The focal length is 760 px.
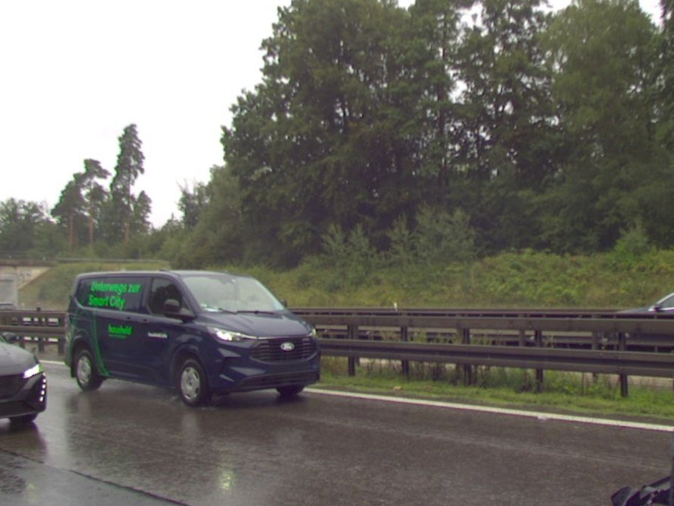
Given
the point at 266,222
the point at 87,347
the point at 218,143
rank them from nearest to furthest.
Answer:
the point at 87,347
the point at 218,143
the point at 266,222

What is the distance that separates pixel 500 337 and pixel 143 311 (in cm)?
629

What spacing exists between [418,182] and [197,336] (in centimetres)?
4882

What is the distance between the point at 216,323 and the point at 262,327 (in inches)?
29.1

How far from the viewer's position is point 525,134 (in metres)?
59.8

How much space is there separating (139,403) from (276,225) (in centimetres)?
5754

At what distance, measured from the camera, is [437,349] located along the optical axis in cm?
1205

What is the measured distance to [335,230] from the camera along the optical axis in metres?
61.1

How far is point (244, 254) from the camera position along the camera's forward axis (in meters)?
79.6

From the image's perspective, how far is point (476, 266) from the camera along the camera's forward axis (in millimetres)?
47657

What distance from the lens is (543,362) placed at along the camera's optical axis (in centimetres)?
1075

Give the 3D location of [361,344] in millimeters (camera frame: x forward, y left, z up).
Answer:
(13228, -441, -1559)

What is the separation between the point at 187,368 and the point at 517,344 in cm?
579

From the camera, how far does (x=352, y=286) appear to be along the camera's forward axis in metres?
51.6

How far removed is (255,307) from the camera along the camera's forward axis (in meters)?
12.5

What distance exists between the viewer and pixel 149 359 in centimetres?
1145

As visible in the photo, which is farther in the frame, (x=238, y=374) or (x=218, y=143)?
(x=218, y=143)

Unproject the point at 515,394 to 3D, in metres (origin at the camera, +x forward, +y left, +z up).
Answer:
(11.07, -2.67, -2.04)

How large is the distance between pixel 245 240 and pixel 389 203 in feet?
80.2

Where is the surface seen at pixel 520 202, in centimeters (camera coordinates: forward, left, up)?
(5784, -1419, 382)

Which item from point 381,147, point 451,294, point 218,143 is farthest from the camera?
point 218,143

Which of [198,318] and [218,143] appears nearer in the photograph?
[198,318]

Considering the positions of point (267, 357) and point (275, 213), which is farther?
point (275, 213)
